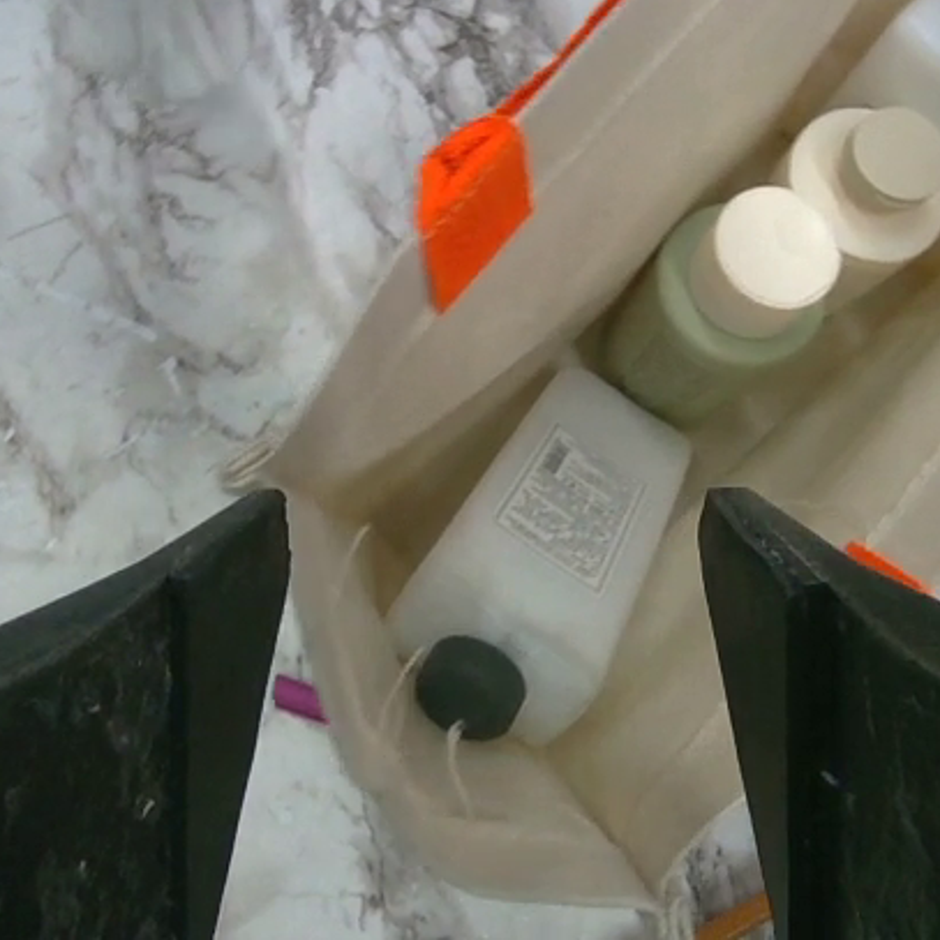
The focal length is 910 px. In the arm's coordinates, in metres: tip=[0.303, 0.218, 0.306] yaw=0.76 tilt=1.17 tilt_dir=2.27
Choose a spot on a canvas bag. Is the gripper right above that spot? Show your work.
Canvas bag: pixel (890, 437)
Going straight down, the gripper lands at: (440, 582)
Offset right in the picture ≈ 0.128 m
Offset up in the picture ≈ 0.036 m
Picture right, in the arm's axes = (cos(yaw), sin(yaw)) = (cos(0.76), sin(0.76)) = (0.725, 0.689)
Picture up, in the arm's axes = (-sin(yaw), cos(yaw)) = (-0.689, 0.725)
Move = offset right × picture right + offset up × picture up = 0.128 × (0.725, 0.689) + 0.036 × (-0.689, 0.725) = (0.068, 0.114) m
New position = tip + move = (0.303, 0.218) + (0.068, 0.114) = (0.371, 0.332) m
Distance to move = √(0.068² + 0.114²) = 0.133 m
Lined up (within 0.02 m)? 0.133 ≥ 0.02, so no
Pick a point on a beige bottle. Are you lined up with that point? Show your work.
Beige bottle: pixel (869, 167)
Going straight down, the gripper lands at: (440, 582)
Offset right in the picture ≈ 0.157 m
Offset up in the picture ≈ 0.150 m
Picture right, in the arm's axes = (cos(yaw), sin(yaw)) = (cos(0.76), sin(0.76)) = (0.725, 0.689)
Picture up, in the arm's axes = (-sin(yaw), cos(yaw)) = (-0.689, 0.725)
Move = offset right × picture right + offset up × picture up = 0.157 × (0.725, 0.689) + 0.150 × (-0.689, 0.725) = (0.010, 0.217) m
New position = tip + move = (0.303, 0.218) + (0.010, 0.217) = (0.313, 0.435) m
Distance to move = √(0.010² + 0.217²) = 0.217 m
Lined up (within 0.02 m)? 0.217 ≥ 0.02, so no
